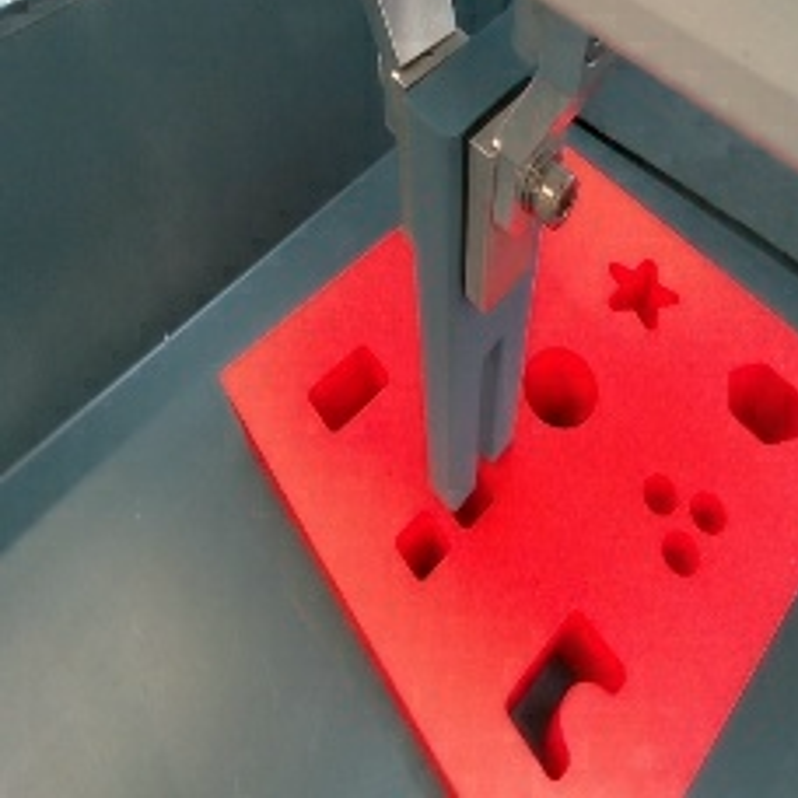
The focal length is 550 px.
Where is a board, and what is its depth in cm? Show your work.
Pixel: (334, 481)
Opposite edges: (372, 650), (772, 316)
Apparent size = sqrt((772 - 372)^2 + (650 - 316)^2) = 521 px
Real size: about 23.0 cm
Distance from the camera = focal length * real size / apparent size = 550 * 23.0 / 521 = 24.3 cm
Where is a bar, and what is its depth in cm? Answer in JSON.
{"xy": [442, 323], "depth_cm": 15.7}
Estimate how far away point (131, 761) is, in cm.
23.5
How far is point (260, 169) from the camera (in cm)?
35.2
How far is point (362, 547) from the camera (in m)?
0.226
